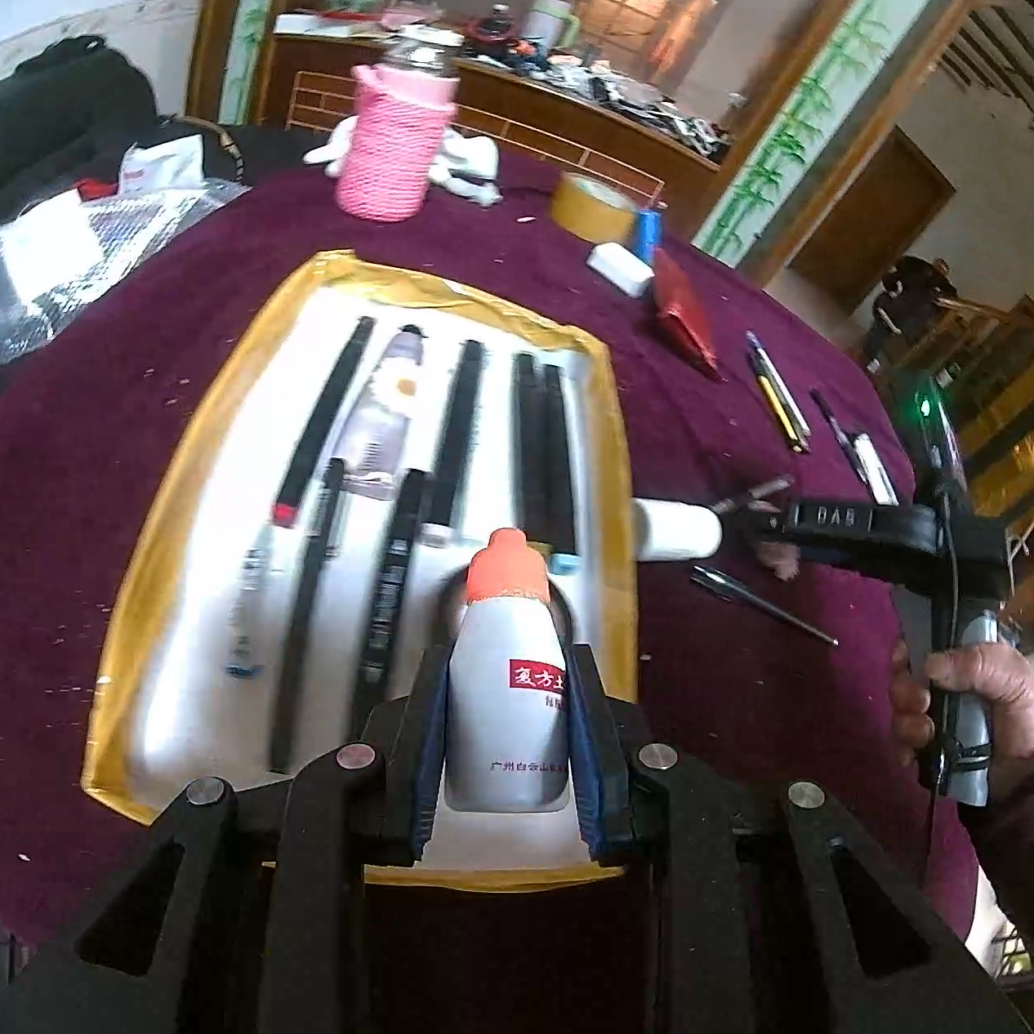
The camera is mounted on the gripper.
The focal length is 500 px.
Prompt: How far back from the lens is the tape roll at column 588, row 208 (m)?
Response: 0.456 m

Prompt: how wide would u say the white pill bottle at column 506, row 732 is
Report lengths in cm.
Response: 2.5 cm

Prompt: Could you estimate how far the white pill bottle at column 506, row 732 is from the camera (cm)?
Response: 9.3 cm

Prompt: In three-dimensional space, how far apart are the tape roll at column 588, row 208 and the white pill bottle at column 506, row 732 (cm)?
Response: 54.2 cm

